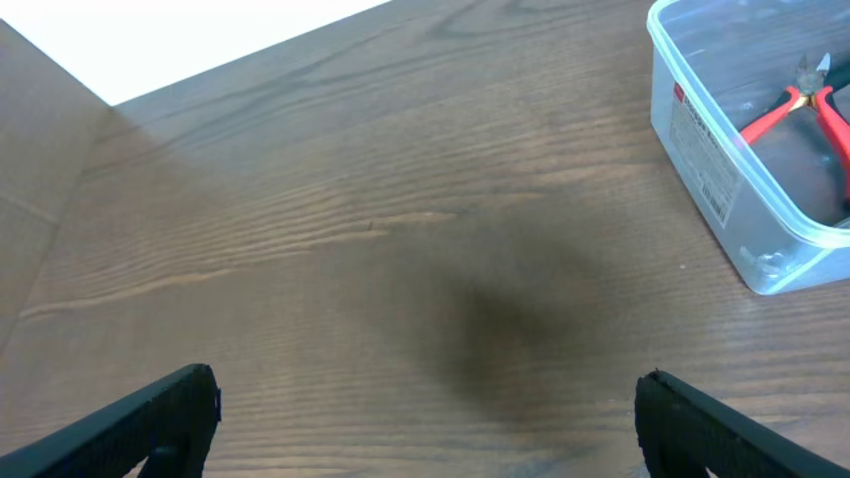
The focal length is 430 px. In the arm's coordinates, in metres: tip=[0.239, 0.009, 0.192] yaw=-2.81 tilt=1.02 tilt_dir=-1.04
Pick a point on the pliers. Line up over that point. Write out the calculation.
Pliers: at (821, 81)
Where the gripper would land: (526, 455)
Gap right in the picture: about 0.217 m
Gap up in the picture: about 0.213 m
Picture right, in the arm's axes = (cos(yaw), sin(yaw)) = (cos(-2.81), sin(-2.81)) = (-0.946, -0.326)
Picture up, in the arm's axes = (-sin(yaw), cos(yaw)) = (0.326, -0.946)
Move = gap right * picture right + gap up * picture up = 0.217 * (-0.946, -0.326) + 0.213 * (0.326, -0.946) = (-0.136, -0.272) m
New position = tip + move = (0.239, 0.009) + (-0.136, -0.272) = (0.103, -0.263) m
Distance to move = sqrt((-0.136)^2 + (-0.272)^2) = 0.304 m
Already lined up (within 0.02 m)? 0.304 >= 0.02, so no
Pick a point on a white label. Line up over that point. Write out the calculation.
White label: at (715, 174)
Where the gripper would land: (526, 455)
Gap right in the picture: about 0.129 m
Gap up in the picture: about 0.139 m
Picture right, in the arm's axes = (cos(yaw), sin(yaw)) = (cos(-2.81), sin(-2.81)) = (-0.946, -0.326)
Picture up, in the arm's axes = (-sin(yaw), cos(yaw)) = (0.326, -0.946)
Move = gap right * picture right + gap up * picture up = 0.129 * (-0.946, -0.326) + 0.139 * (0.326, -0.946) = (-0.077, -0.174) m
New position = tip + move = (0.239, 0.009) + (-0.077, -0.174) = (0.162, -0.165) m
Distance to move = sqrt((-0.077)^2 + (-0.174)^2) = 0.190 m
Already lined up (within 0.02 m)? 0.190 >= 0.02, so no
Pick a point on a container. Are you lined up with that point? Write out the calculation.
Container: at (765, 187)
Where the gripper would land: (526, 455)
Gap right in the picture: about 0.130 m
Gap up in the picture: about 0.101 m
Picture right, in the arm's axes = (cos(yaw), sin(yaw)) = (cos(-2.81), sin(-2.81)) = (-0.946, -0.326)
Picture up, in the arm's axes = (-sin(yaw), cos(yaw)) = (0.326, -0.946)
Move = gap right * picture right + gap up * picture up = 0.130 * (-0.946, -0.326) + 0.101 * (0.326, -0.946) = (-0.090, -0.138) m
New position = tip + move = (0.239, 0.009) + (-0.090, -0.138) = (0.149, -0.129) m
Distance to move = sqrt((-0.090)^2 + (-0.138)^2) = 0.165 m
Lined up (within 0.02 m)? 0.165 >= 0.02, so no
